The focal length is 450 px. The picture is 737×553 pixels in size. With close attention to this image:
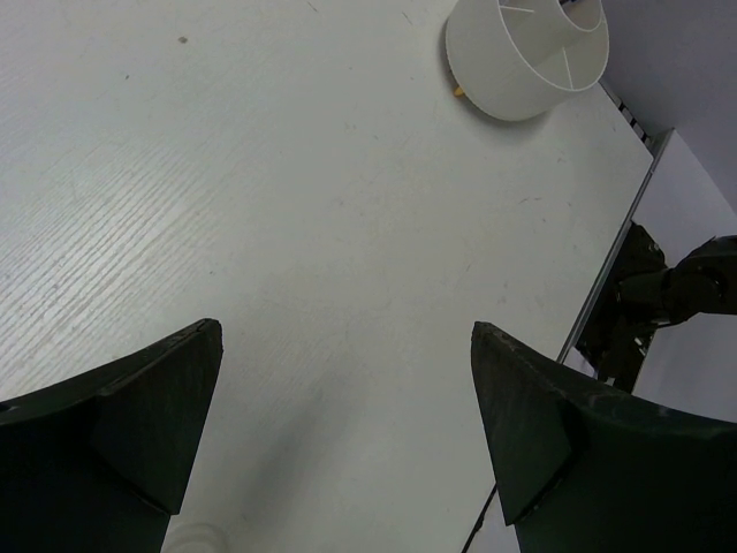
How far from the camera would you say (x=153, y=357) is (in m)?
0.11

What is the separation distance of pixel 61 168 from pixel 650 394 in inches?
26.54

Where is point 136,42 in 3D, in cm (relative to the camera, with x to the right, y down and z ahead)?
(-17.1, -18.3, 34.2)

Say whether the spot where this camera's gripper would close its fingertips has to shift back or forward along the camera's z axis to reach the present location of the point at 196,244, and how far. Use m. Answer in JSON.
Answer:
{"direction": "forward", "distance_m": 0.198}

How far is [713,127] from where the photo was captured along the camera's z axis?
62.6cm

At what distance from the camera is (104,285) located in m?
0.32

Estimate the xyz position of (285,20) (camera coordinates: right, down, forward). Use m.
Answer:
(-0.067, -0.233, 0.400)

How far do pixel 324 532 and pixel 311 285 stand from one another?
204mm

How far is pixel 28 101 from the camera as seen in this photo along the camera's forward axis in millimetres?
307

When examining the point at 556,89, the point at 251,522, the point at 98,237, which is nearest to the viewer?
the point at 98,237

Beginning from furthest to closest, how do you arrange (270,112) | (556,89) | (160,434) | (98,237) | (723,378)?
1. (723,378)
2. (556,89)
3. (270,112)
4. (98,237)
5. (160,434)

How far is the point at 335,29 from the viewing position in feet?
1.39

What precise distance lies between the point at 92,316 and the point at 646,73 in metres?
0.72

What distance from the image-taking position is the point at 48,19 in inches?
12.52

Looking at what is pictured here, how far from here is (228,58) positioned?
373mm

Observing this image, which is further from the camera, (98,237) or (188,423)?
(98,237)

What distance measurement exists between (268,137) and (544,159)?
0.33 m

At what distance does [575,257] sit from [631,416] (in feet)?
1.69

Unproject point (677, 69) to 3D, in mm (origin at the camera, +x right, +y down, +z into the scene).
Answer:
(419, -279, 590)

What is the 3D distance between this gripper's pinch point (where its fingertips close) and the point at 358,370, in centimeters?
25.5

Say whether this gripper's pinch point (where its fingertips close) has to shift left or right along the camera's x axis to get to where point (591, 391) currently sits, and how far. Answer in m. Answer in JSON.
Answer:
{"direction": "right", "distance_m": 0.050}

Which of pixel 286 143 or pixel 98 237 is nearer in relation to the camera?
pixel 98 237

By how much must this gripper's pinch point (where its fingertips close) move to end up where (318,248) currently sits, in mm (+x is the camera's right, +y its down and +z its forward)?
(-30, -45, 243)

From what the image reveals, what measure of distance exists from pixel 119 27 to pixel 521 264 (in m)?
0.43

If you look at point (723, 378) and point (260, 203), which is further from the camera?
point (723, 378)

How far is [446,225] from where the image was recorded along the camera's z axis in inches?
17.96

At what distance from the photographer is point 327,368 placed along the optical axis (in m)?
0.39
